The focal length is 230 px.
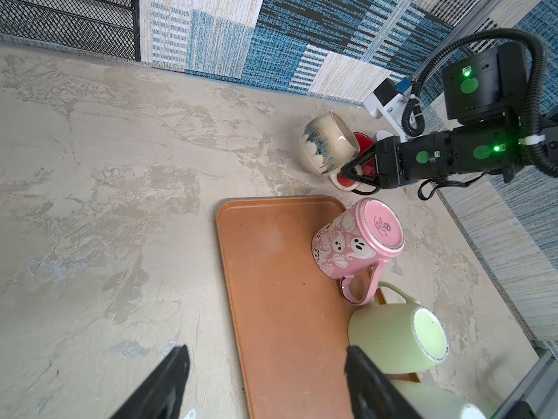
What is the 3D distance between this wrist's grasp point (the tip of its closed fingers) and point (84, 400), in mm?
249

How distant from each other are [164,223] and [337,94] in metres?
0.63

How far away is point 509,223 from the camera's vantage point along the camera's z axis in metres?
0.62

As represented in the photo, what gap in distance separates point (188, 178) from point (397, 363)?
0.38m

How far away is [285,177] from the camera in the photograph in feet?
1.52

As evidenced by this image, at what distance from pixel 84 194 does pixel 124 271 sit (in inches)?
4.39

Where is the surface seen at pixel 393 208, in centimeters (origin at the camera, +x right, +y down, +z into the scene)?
(27.2, -0.3, 57.5)

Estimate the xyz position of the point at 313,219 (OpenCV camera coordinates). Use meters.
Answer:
(0.062, 0.017, 0.442)

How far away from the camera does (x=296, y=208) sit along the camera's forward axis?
0.44 m

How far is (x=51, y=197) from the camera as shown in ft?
0.90

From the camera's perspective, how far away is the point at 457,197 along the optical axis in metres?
0.71

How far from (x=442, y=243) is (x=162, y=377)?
68.4 centimetres

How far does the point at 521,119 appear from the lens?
248 millimetres

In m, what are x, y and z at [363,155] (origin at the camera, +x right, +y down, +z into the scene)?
(0.131, -0.080, 0.372)

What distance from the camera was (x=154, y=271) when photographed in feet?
0.95

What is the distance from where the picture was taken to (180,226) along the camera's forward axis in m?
0.33

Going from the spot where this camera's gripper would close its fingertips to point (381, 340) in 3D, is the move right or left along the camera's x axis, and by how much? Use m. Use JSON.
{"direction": "right", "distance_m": 0.139}

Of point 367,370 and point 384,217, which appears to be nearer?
point 367,370

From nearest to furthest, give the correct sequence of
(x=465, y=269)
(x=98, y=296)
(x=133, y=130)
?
(x=98, y=296) → (x=133, y=130) → (x=465, y=269)

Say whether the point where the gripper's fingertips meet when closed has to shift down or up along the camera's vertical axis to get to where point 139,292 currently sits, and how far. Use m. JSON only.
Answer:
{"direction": "down", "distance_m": 0.044}

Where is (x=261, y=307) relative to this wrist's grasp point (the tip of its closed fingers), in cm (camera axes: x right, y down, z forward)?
(-2.0, 7.7, 23.2)

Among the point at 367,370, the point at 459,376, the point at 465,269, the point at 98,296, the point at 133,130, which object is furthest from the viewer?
the point at 465,269

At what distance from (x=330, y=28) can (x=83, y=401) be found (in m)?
0.72

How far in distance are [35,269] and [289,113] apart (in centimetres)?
51.9

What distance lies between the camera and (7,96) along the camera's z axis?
303 mm

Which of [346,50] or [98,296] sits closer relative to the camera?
[98,296]

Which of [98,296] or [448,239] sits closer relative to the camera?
[98,296]
